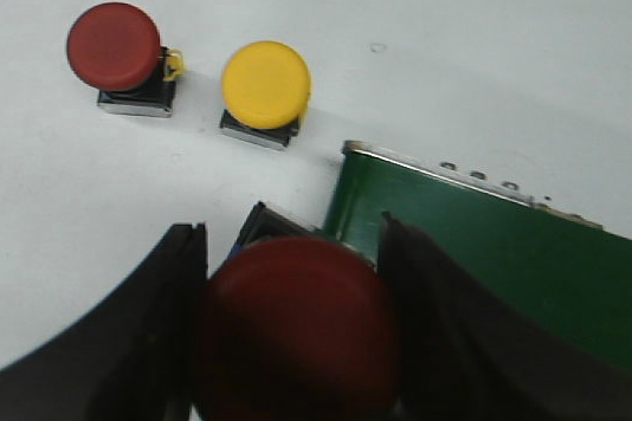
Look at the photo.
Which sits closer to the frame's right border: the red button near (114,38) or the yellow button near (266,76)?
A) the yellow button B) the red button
A
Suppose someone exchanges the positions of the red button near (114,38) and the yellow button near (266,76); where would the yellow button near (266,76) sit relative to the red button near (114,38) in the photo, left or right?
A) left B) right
A
